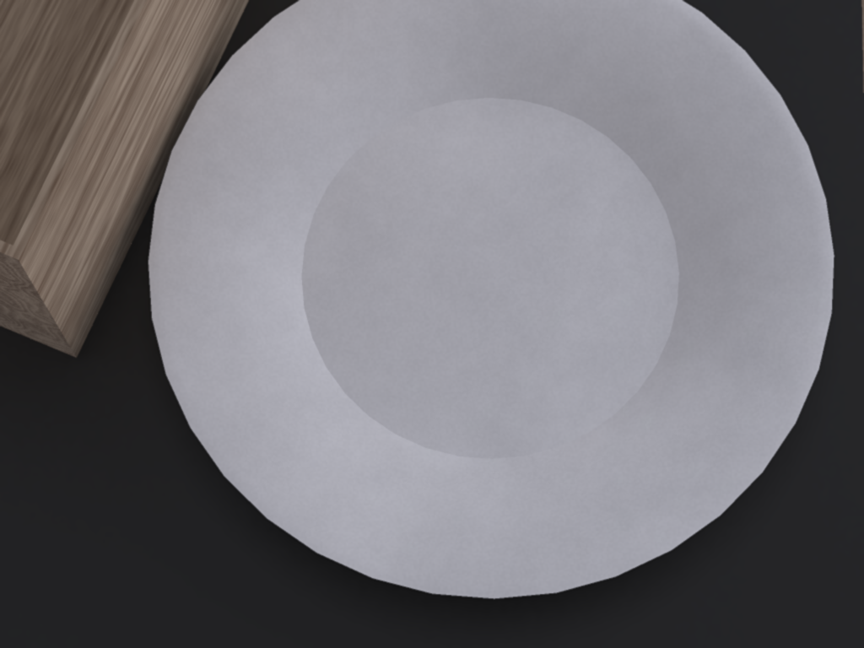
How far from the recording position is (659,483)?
1.855ft

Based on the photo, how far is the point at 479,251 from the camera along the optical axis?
0.591 meters

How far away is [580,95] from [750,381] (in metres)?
0.084

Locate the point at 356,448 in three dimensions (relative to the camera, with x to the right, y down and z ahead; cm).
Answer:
(-1.8, 2.9, 57.3)

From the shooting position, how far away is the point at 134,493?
580 mm

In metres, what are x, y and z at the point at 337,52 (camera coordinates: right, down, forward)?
(-0.023, -0.066, 0.596)

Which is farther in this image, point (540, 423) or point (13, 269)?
point (540, 423)

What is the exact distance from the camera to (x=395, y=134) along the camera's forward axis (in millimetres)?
599

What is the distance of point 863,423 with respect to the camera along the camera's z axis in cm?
58.2

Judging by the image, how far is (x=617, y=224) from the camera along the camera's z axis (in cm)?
59.2

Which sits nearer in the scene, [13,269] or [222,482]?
[13,269]

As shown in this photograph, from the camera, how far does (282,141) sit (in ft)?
1.942

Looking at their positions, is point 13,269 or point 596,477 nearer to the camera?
point 13,269

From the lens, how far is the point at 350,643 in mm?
569

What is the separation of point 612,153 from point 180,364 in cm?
11.8

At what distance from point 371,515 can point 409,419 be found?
28 mm

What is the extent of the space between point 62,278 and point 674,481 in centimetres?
14.7

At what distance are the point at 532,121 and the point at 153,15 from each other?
0.107m

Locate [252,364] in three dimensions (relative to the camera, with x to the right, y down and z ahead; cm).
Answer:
(-4.2, 0.9, 57.6)

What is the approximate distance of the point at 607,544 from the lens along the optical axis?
0.559m

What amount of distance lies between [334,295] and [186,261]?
37 mm
